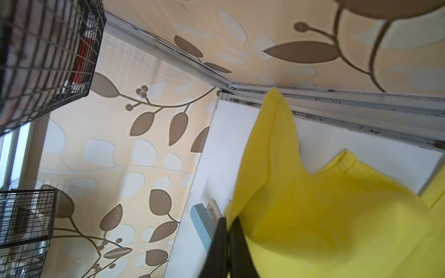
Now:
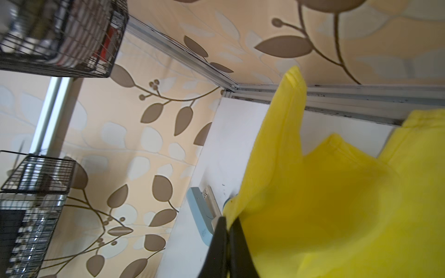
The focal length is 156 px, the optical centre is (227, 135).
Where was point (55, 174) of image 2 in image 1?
[34, 207]
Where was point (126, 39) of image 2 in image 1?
[104, 41]
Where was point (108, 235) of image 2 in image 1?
[104, 260]
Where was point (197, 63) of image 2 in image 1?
[189, 63]
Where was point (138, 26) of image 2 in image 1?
[117, 24]
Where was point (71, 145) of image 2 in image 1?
[48, 171]
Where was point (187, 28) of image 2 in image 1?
[180, 27]
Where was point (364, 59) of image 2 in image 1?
[403, 70]
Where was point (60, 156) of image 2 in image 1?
[37, 185]
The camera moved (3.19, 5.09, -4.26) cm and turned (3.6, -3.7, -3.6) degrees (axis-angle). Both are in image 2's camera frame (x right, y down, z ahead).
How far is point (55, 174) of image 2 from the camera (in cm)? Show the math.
In image 1: (34, 207)
Lens distortion: small, but non-square pixels can throw off triangulation
Depth by eye ≈ 40.3 cm
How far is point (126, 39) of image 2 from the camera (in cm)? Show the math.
In image 1: (104, 41)
Lens distortion: small, but non-square pixels can throw off triangulation
Depth by eye ≈ 42.9 cm
